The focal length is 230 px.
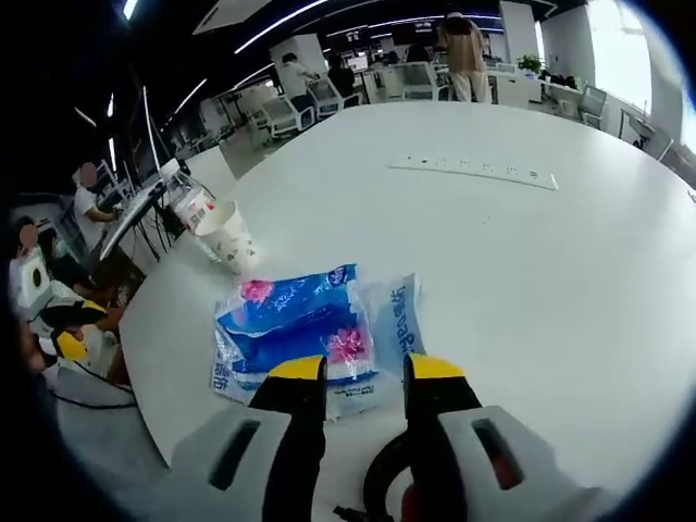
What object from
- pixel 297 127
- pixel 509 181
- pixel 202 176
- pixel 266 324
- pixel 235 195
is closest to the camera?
pixel 266 324

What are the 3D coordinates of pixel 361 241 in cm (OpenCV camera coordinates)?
(0.3, -1.4, 26.6)

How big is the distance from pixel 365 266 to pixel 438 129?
0.429 meters

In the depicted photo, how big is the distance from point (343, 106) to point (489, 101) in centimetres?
168.3

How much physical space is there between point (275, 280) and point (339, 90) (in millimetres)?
2779

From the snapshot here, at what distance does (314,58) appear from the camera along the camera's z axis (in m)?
2.708

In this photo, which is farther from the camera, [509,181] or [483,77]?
[483,77]

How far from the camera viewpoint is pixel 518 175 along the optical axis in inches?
11.23

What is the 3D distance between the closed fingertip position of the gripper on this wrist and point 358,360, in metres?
0.037

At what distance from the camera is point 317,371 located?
0.085m

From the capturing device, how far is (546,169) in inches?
11.13

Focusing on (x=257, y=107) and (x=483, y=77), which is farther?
(x=257, y=107)

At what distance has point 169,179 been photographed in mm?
217

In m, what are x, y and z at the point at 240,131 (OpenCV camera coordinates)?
(-2.726, -2.847, 4.270)

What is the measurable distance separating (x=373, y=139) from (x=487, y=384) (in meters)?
0.523

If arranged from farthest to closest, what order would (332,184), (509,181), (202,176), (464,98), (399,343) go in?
1. (464,98)
2. (202,176)
3. (332,184)
4. (509,181)
5. (399,343)

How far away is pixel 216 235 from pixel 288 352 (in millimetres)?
156

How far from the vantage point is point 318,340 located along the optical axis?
16.8 cm

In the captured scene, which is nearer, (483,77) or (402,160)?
(402,160)

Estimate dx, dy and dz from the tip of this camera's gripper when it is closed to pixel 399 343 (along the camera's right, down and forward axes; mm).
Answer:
(18, 9, 29)

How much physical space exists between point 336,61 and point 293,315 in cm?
337.8

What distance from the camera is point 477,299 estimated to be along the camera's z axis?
0.180 metres

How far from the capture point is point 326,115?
8.277 feet

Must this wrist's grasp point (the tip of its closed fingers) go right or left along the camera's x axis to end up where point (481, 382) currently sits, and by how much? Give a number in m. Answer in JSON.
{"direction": "right", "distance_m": 0.079}

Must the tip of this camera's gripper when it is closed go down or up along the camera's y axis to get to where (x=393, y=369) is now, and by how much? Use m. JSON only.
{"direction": "down", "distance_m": 0.026}

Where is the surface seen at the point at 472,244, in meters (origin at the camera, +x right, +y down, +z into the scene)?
(0.120, -0.011, 0.223)

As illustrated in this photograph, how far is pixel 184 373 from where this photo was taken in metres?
0.188
